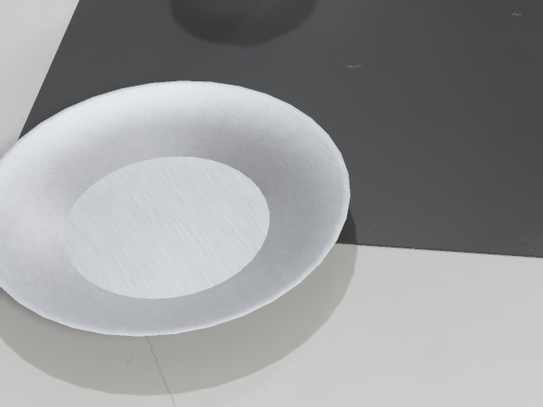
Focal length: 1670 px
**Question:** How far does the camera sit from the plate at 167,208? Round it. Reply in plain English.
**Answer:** The distance from the camera to the plate at 167,208 is 67 centimetres.

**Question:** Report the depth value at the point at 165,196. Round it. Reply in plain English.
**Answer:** The range from the camera to the point at 165,196 is 67 centimetres.

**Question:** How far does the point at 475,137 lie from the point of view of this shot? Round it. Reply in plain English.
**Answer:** The depth at the point at 475,137 is 69 centimetres.

